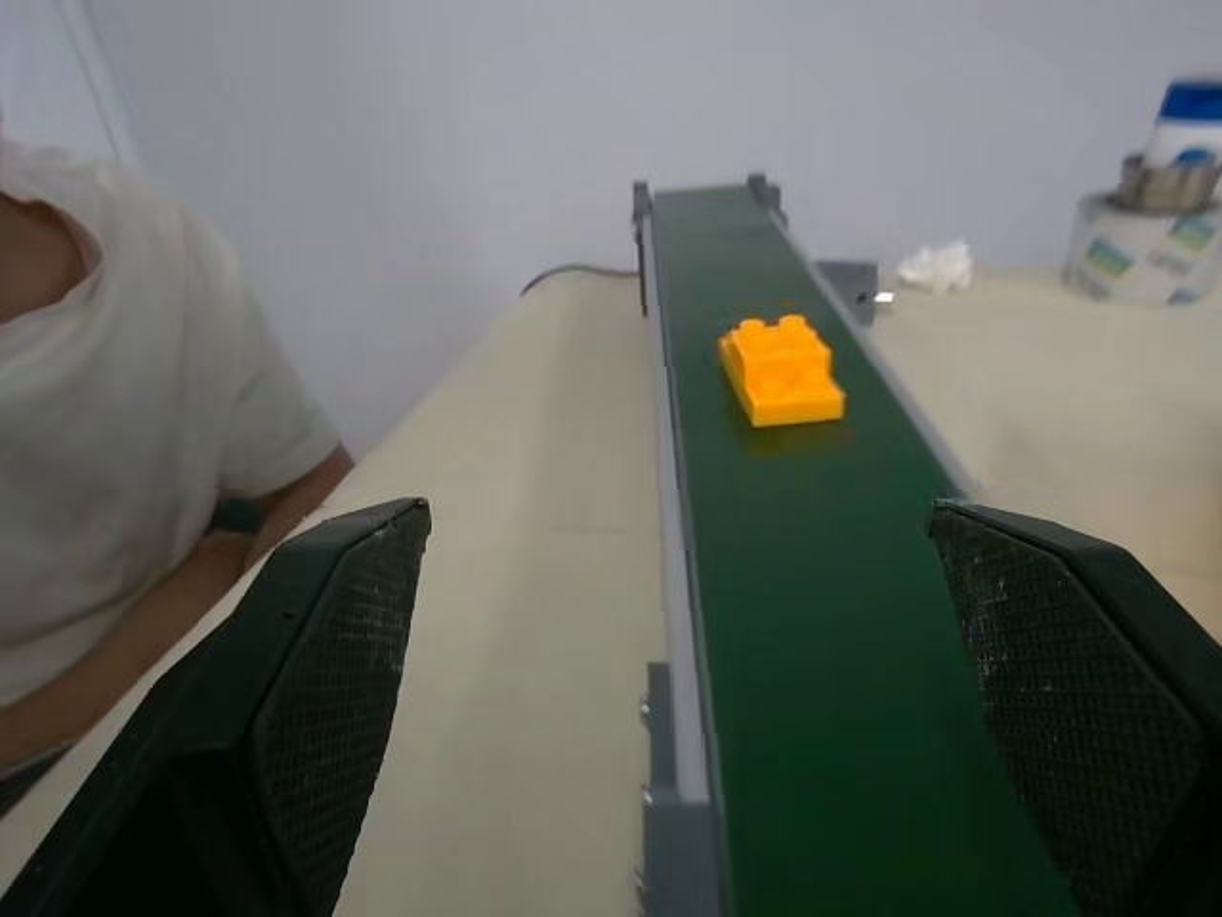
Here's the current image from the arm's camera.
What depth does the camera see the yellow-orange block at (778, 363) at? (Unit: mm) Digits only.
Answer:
273
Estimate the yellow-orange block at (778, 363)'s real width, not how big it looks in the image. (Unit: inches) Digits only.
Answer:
1.4
